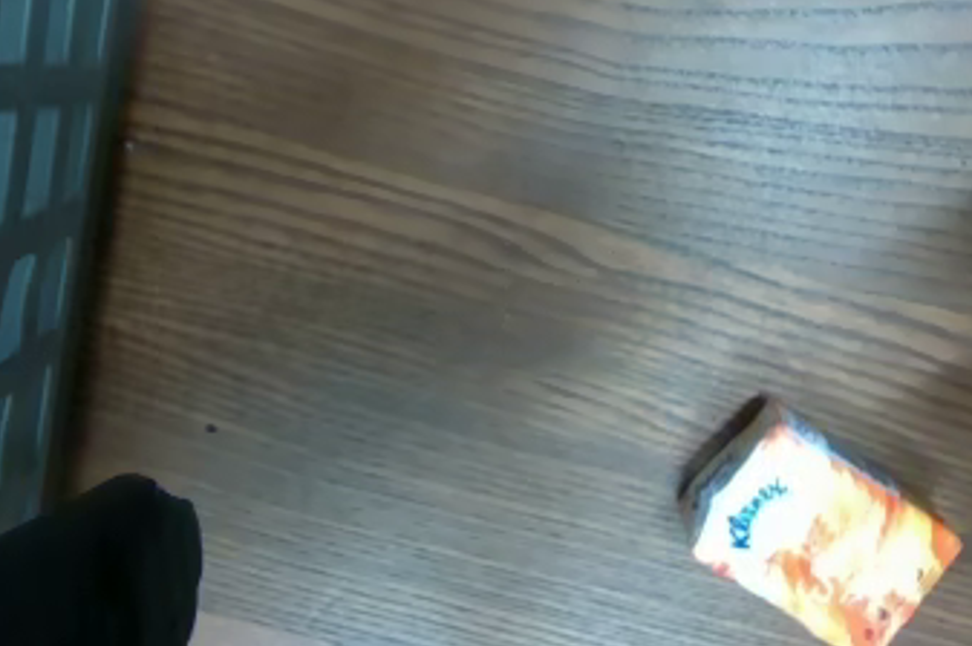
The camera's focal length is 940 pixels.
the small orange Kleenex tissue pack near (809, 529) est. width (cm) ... 5
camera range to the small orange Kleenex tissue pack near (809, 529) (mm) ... 294
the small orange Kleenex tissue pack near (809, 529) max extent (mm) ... 81
